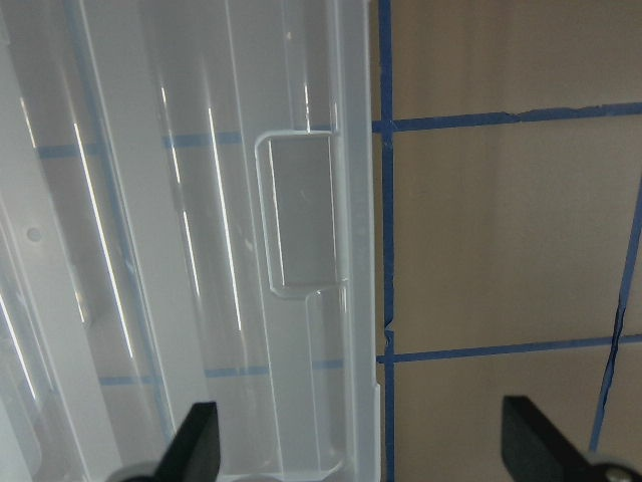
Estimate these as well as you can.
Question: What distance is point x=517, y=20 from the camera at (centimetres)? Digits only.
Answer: 37.4

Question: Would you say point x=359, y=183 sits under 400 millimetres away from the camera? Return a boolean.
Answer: True

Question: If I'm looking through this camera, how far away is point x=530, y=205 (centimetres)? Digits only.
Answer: 43.2

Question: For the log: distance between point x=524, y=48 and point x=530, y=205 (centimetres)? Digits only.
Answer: 13.7

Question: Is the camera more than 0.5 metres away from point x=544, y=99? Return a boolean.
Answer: False

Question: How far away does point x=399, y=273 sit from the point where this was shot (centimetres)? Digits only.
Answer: 45.3

